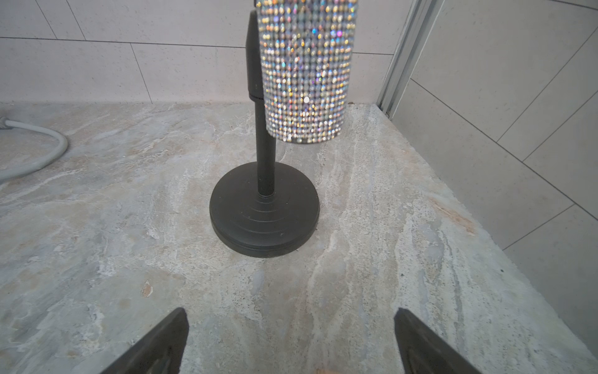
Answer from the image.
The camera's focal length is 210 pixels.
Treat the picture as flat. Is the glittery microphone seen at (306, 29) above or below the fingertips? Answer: Above
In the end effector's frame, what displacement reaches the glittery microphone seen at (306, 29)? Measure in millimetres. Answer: 4mm right, 103mm up and 25mm forward
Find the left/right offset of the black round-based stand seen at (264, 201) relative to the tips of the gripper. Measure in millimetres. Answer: 27mm left
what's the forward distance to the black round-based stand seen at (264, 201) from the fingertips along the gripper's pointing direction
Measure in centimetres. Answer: Approximately 11.8cm
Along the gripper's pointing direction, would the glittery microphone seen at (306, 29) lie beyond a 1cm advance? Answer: Yes
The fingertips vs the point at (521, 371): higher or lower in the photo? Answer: Higher
